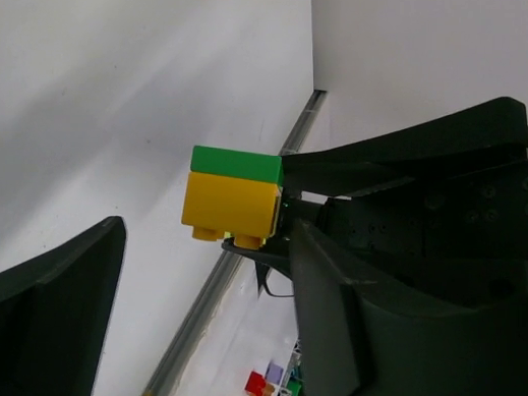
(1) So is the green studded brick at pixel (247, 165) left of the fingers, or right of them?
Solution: Right
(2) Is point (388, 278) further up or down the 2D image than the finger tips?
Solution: Down
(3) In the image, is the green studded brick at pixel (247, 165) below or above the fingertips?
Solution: Above
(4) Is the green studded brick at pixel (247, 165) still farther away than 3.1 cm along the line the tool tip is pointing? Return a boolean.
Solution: False
